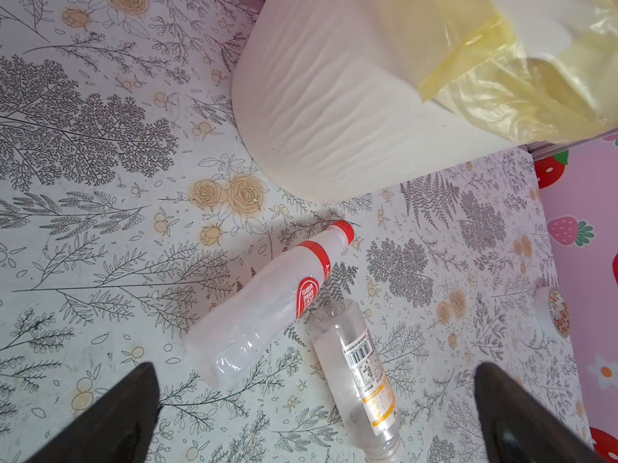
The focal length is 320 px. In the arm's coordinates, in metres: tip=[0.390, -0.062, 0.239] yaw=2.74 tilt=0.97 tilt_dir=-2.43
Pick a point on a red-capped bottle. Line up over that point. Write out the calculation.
Red-capped bottle: pixel (270, 306)
Spot straight below the gripper: (170, 349)
Offset right in the picture ≈ 0.062 m
Offset up in the picture ≈ 0.031 m
Picture right, in the arm's axes = (cos(yaw), sin(yaw)) = (cos(2.74), sin(2.74)) = (-0.920, 0.391)
Picture up, in the arm's axes = (-sin(yaw), cos(yaw)) = (-0.391, -0.920)
Move = offset right × picture right + offset up × picture up = 0.062 × (-0.920, 0.391) + 0.031 × (-0.391, -0.920) = (-0.069, -0.004) m
Goal = tip + move = (0.390, -0.062) + (-0.069, -0.004) = (0.321, -0.066) m
Distance to move = √((-0.069)² + (-0.004)²) = 0.069 m
Lined up to begin with (within 0.02 m)? 0.069 ≥ 0.02, so no
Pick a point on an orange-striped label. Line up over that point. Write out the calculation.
Orange-striped label: pixel (363, 371)
Spot straight below the gripper: (170, 349)
Offset right in the picture ≈ 0.164 m
Offset up in the picture ≈ -0.021 m
Picture right, in the arm's axes = (cos(yaw), sin(yaw)) = (cos(2.74), sin(2.74)) = (-0.920, 0.391)
Picture up, in the arm's axes = (-sin(yaw), cos(yaw)) = (-0.391, -0.920)
Move = offset right × picture right + offset up × picture up = 0.164 × (-0.920, 0.391) + (-0.021) × (-0.391, -0.920) = (-0.143, 0.083) m
Goal = tip + move = (0.390, -0.062) + (-0.143, 0.083) = (0.247, 0.021) m
Distance to move = √((-0.143)² + 0.083²) = 0.165 m
Lined up to begin with (within 0.02 m)? 0.165 ≥ 0.02, so no
